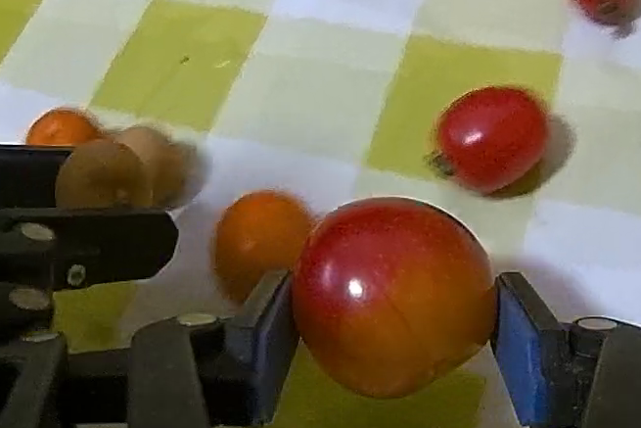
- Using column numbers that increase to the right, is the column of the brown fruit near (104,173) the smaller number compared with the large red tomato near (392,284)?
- Yes
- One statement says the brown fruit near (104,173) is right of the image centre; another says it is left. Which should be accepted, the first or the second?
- The second
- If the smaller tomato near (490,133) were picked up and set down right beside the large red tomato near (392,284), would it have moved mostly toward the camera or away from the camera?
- Toward the camera
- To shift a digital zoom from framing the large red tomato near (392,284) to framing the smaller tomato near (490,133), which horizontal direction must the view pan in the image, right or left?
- Right
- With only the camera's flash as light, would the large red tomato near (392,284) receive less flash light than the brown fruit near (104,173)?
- No
